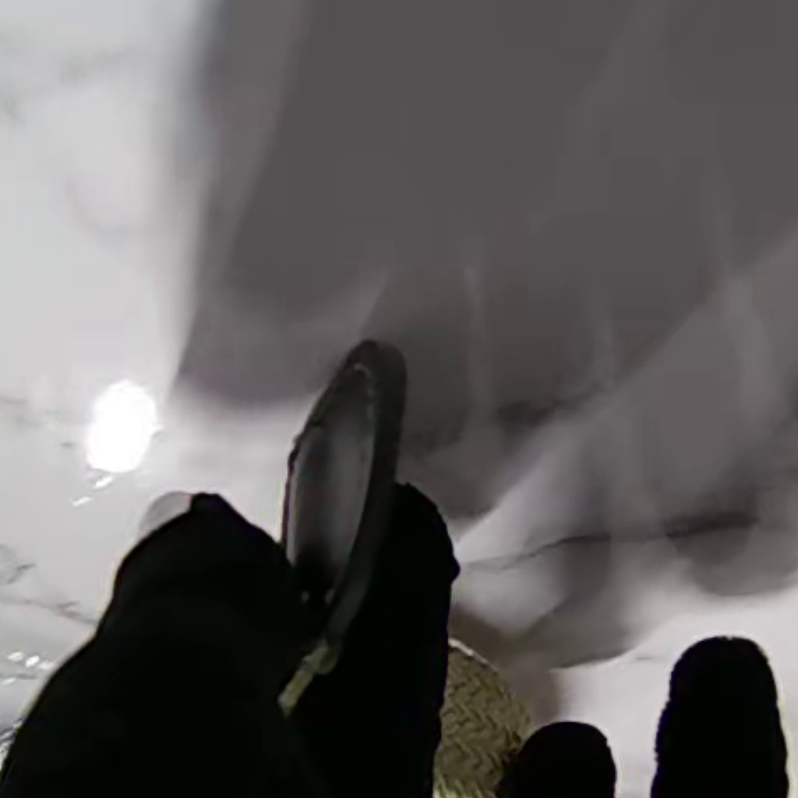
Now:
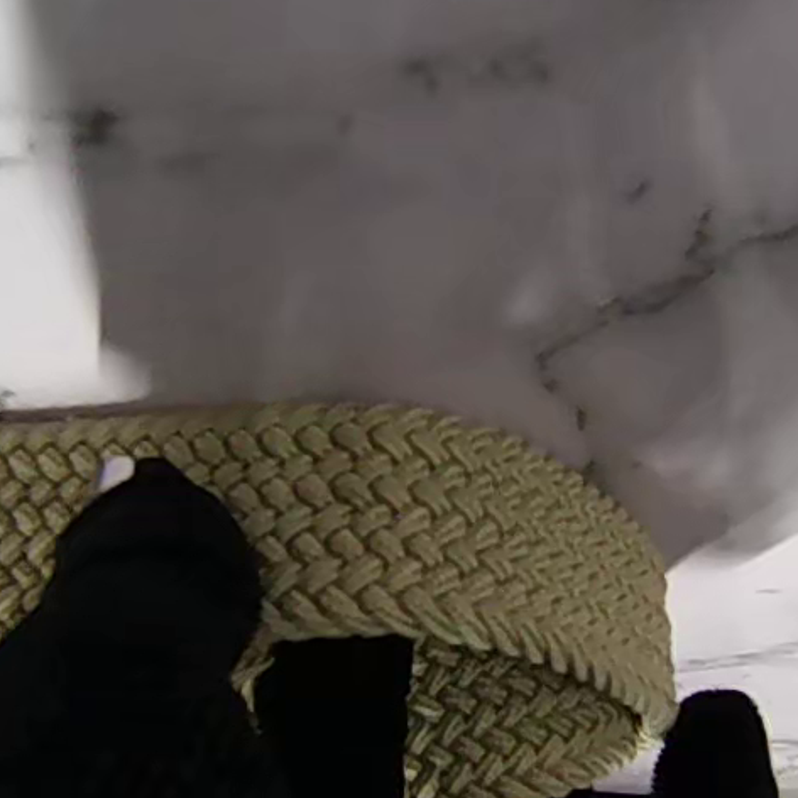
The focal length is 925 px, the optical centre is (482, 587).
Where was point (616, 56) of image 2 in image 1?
[482, 446]
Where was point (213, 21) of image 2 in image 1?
[239, 401]
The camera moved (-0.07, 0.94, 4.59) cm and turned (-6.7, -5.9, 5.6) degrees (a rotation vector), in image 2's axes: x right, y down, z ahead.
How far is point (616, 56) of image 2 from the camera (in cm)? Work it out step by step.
In image 1: (482, 446)
Lens distortion: small
With the camera's turn undone = (482, 446) rotated by (6.7, 5.9, -5.6) degrees = (559, 328)
Disparity in y = 328 − 56 = 272 px
Pixels from centre = 328 − 587 = -259 px
Depth = (focal length × move down − pixels from centre × move ahead) ÷ disparity = (925 × 0.94 − (-259) × 4.59) ÷ 272 = (869.5 − (-1188.81)) ÷ 272 = 2058.31 ÷ 272 = 7.6 cm
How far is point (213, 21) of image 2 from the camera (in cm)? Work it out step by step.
In image 1: (239, 401)
Lens distortion: small
With the camera's turn undone = (239, 401) rotated by (6.7, 5.9, -5.6) degrees = (311, 311)
Disparity in y = 311 − 21 = 290 px
Pixels from centre = 311 − 587 = -276 px
Depth = (focal length × move down − pixels from centre × move ahead) ÷ disparity = (925 × 0.94 − (-276) × 4.59) ÷ 290 = (869.5 − (-1266.84)) ÷ 290 = 2136.34 ÷ 290 = 7.4 cm
